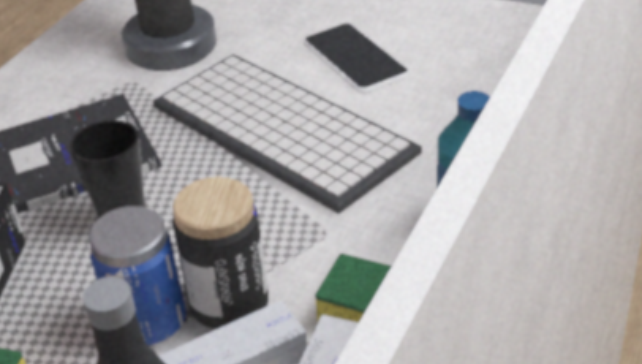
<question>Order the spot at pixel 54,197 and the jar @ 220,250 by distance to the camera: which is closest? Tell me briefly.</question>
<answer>The jar @ 220,250, it seems.</answer>
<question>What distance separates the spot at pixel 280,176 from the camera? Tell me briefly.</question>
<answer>About 42.1 inches.</answer>
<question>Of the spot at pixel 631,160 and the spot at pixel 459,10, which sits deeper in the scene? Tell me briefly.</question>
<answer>Probably the spot at pixel 459,10.</answer>
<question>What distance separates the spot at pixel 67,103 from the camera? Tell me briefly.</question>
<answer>Estimated at 48.0 inches.</answer>
